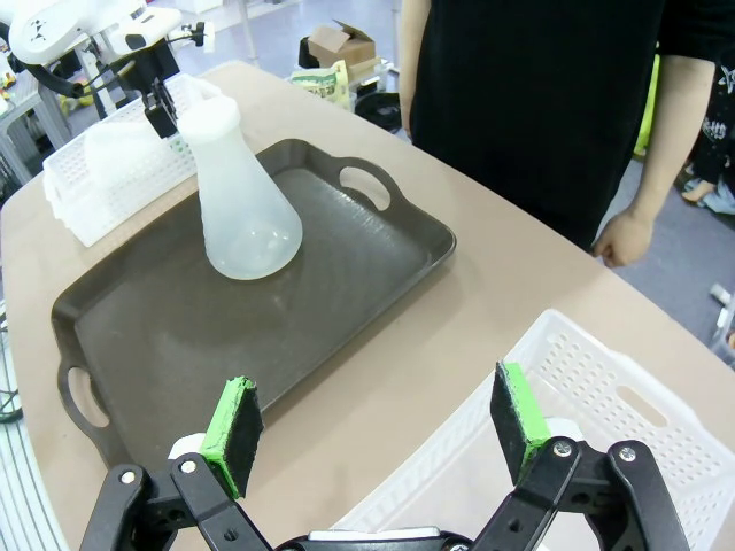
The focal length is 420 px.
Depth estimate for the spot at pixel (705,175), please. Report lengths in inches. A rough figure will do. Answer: In this image, the depth of the spot at pixel (705,175) is roughly 59 inches.
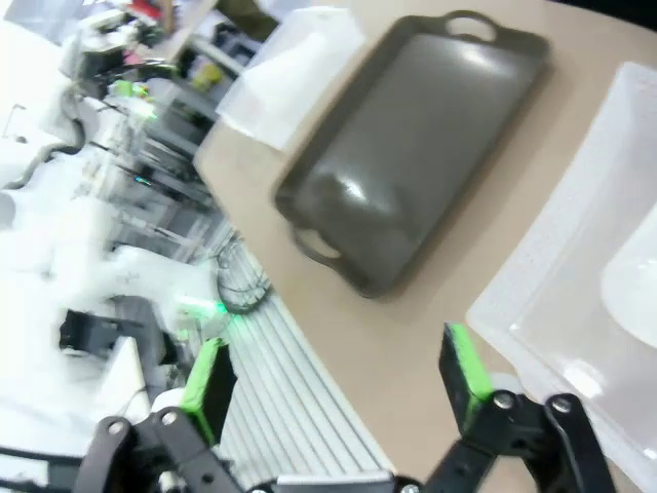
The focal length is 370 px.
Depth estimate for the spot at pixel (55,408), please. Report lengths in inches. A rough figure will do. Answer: In this image, the depth of the spot at pixel (55,408) is roughly 70 inches.
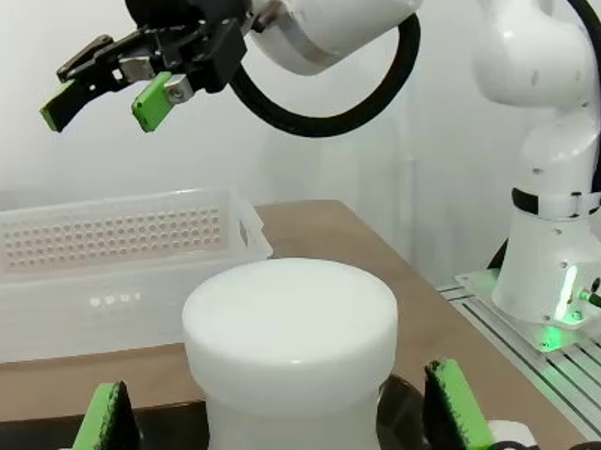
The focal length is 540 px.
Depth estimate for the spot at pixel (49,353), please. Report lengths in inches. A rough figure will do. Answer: In this image, the depth of the spot at pixel (49,353) is roughly 15 inches.
